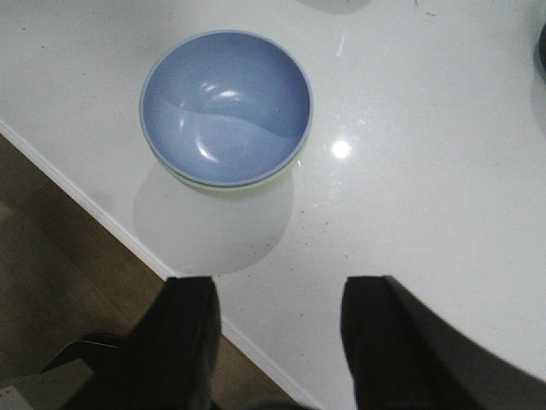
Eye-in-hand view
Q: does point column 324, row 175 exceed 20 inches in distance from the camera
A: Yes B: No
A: B
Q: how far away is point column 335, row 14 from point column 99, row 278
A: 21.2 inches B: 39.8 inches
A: B
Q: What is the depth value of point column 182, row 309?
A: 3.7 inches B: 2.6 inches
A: A
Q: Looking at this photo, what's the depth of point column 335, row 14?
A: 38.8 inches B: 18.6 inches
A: B
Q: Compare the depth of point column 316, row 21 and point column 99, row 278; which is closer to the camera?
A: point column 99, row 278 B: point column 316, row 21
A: B
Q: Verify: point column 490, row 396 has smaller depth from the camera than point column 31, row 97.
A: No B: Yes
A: B
